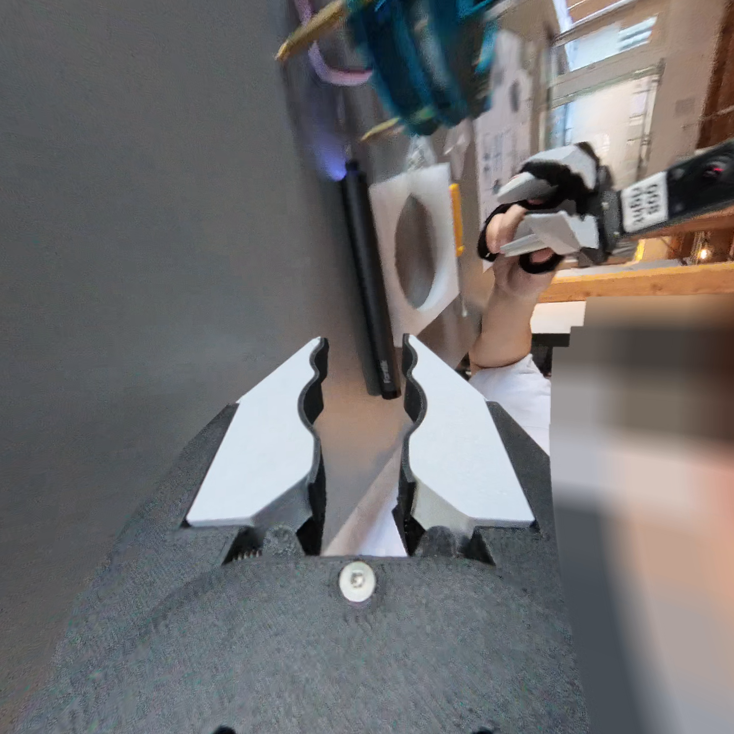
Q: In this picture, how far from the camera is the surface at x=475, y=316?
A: 0.454 metres
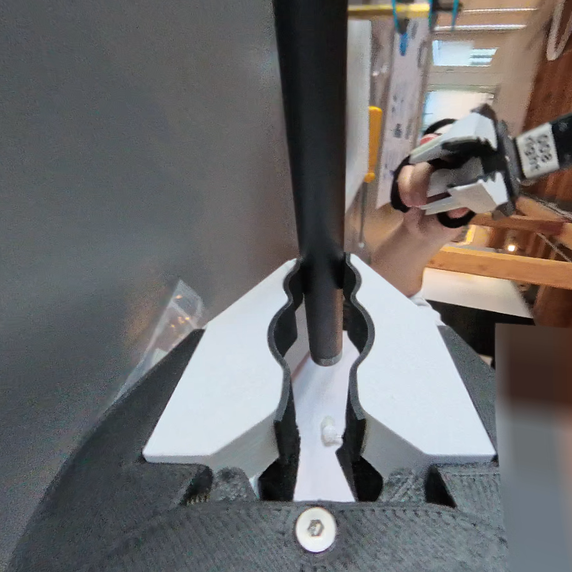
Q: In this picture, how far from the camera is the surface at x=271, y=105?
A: 0.167 metres
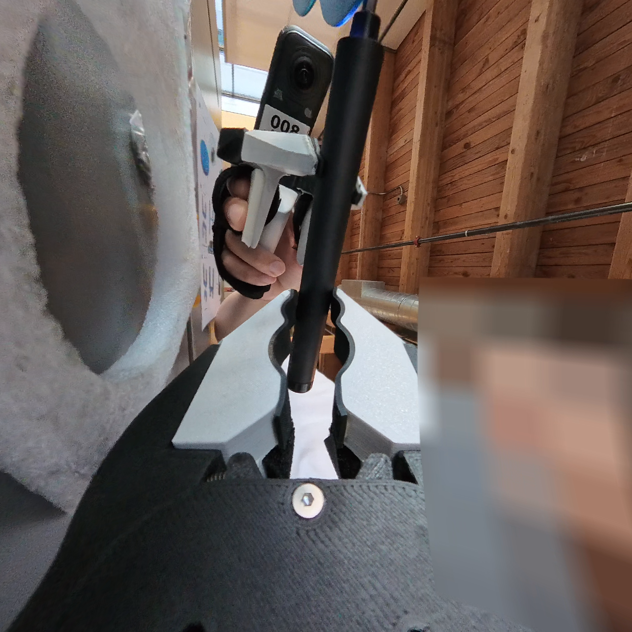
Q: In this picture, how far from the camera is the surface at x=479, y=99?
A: 2.529 metres
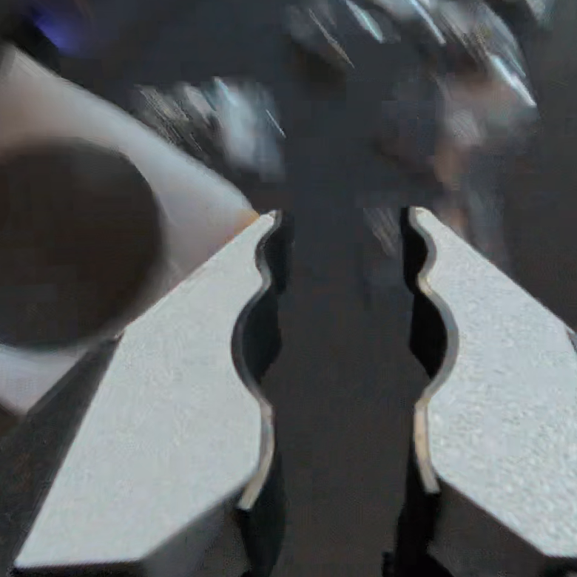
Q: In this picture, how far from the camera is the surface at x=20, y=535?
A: 0.070 metres
